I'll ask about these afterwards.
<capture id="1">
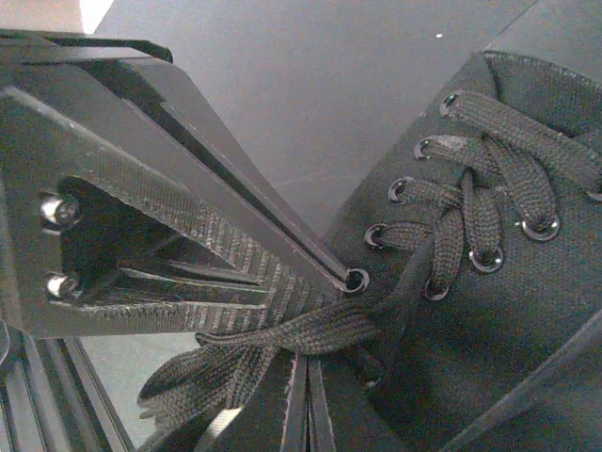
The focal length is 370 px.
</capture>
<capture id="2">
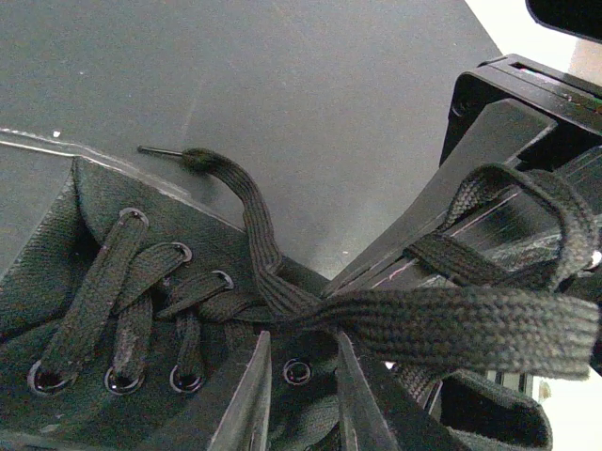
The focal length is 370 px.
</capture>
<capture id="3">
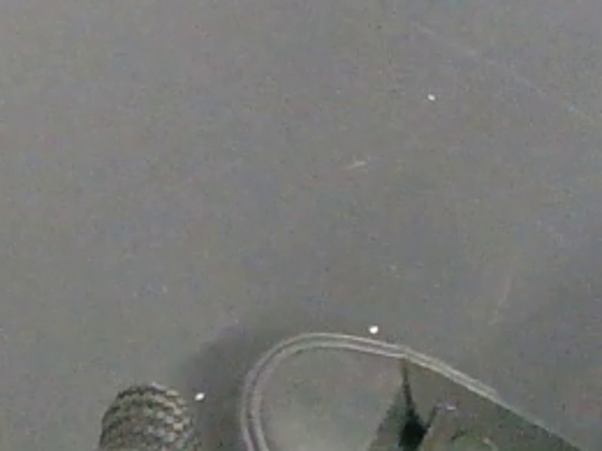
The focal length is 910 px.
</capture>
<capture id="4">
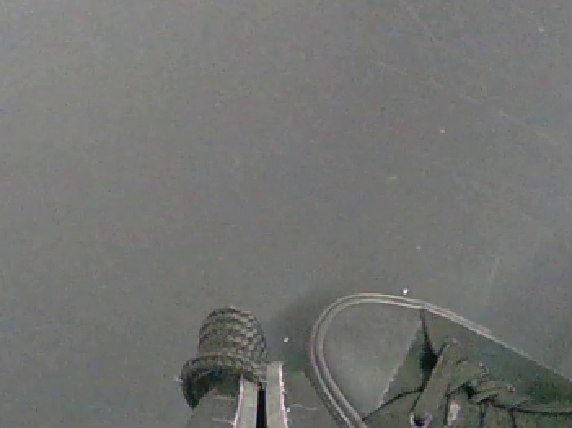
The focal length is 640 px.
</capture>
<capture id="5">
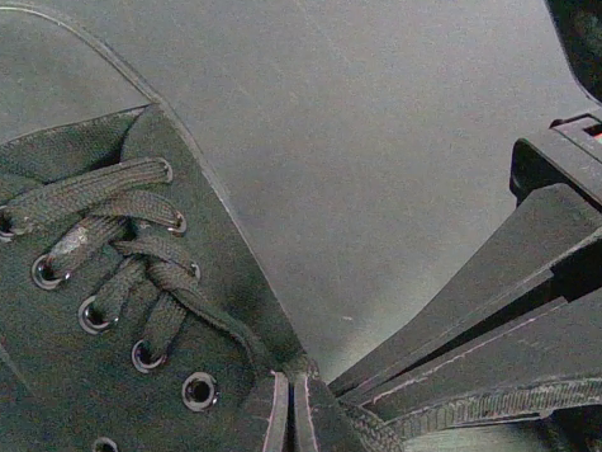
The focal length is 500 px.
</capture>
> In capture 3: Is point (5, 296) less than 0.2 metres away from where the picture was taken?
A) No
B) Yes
A)
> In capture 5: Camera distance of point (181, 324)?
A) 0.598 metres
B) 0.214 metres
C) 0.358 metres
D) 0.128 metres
D)
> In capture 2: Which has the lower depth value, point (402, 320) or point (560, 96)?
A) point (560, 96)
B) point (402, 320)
B)
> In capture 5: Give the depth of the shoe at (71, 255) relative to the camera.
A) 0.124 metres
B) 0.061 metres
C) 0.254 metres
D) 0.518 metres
A)
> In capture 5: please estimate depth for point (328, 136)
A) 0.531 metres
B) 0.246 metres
B)
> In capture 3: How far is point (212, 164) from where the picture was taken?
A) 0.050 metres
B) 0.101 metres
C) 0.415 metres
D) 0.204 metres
C)
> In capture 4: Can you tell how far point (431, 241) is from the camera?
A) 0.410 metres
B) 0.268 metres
A)
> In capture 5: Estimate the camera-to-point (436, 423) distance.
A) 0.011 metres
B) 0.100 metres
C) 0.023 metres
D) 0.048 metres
B)
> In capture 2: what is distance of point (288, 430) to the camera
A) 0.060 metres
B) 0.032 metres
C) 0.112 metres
C)
